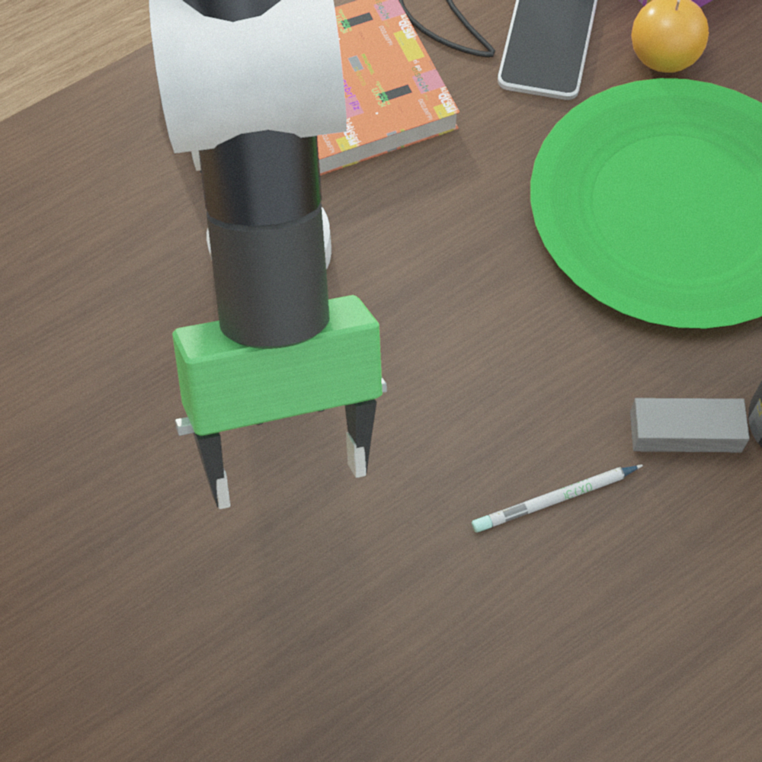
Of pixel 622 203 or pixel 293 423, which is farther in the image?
pixel 622 203

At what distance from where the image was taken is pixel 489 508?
0.943 m

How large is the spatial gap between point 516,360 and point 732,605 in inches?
9.68

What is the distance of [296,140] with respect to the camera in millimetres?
595

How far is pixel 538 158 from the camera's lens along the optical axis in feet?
3.506

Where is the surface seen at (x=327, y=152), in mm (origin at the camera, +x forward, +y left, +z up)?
(1067, 45, 192)

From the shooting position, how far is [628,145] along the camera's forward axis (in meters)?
1.088

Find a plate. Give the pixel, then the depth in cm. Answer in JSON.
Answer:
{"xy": [657, 201], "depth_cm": 106.1}

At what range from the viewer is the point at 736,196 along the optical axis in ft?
3.486

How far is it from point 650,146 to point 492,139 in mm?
134

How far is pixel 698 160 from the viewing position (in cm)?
108.0

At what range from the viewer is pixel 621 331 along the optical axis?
1.010 metres

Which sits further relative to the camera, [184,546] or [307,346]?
[184,546]

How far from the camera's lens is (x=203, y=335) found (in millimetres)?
659

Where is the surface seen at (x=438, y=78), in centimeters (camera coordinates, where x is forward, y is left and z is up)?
(110.1, -5.0, 26.2)

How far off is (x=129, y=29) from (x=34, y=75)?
0.567 feet

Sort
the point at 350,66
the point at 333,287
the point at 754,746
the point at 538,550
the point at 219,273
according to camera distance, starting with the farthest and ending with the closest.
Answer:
the point at 350,66, the point at 333,287, the point at 538,550, the point at 754,746, the point at 219,273

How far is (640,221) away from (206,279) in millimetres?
360
